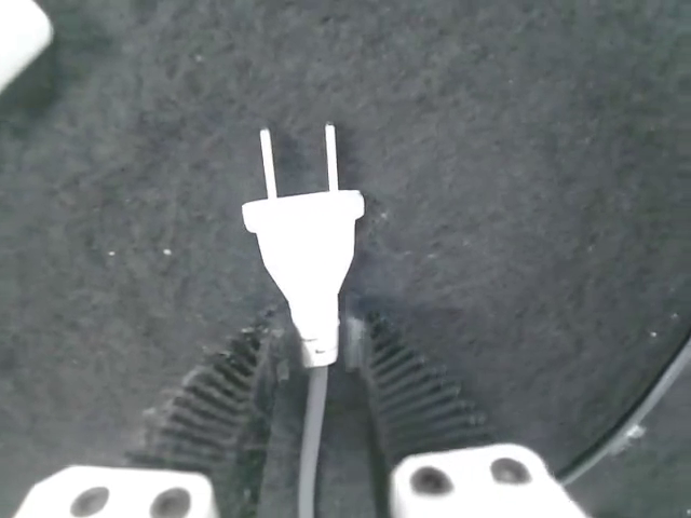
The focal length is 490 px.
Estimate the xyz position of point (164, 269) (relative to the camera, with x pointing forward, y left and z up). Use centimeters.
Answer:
(11.0, 3.9, -0.4)

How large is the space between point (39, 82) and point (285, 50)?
1.90 inches

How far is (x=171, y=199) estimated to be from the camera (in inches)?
4.11

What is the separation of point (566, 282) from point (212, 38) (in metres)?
0.094

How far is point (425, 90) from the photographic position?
0.100m

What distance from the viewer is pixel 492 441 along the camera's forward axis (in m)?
0.083

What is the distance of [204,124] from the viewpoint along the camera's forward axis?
100mm

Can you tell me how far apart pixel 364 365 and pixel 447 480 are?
33mm

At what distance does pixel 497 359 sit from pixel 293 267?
0.058 meters

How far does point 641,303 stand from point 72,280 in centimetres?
13.3

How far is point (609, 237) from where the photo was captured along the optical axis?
113 millimetres

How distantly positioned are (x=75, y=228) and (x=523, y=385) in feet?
0.370

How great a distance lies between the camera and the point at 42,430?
4.83 inches

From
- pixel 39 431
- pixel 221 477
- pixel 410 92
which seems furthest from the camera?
pixel 39 431

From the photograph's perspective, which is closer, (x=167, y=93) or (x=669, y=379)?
(x=167, y=93)

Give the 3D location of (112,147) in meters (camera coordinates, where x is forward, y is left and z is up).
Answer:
(0.100, 0.046, 0.021)

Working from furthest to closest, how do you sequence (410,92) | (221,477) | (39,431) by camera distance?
(39,431) → (410,92) → (221,477)

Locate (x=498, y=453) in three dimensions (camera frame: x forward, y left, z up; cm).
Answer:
(7.8, -2.5, -3.2)

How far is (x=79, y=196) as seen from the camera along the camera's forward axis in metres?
0.103

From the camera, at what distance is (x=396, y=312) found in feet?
0.384

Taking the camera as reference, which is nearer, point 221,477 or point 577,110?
point 221,477

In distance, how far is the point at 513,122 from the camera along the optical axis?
10.3cm
